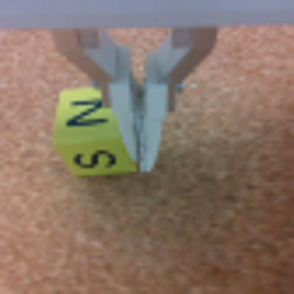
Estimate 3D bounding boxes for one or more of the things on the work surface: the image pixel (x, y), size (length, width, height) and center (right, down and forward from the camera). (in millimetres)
- yellow letter cube: [85, 134], [44, 39, 37], [-32, -4, 192] mm

